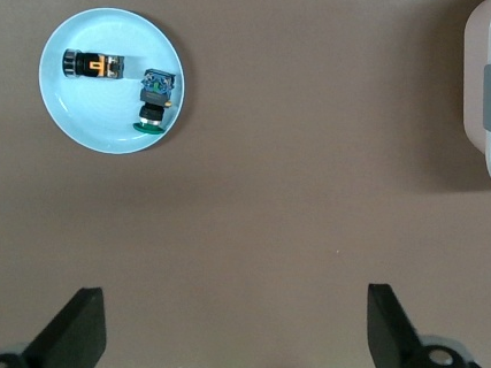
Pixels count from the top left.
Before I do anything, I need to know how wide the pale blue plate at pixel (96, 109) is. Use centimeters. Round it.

18 centimeters

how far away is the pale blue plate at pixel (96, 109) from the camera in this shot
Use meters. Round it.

0.58 meters

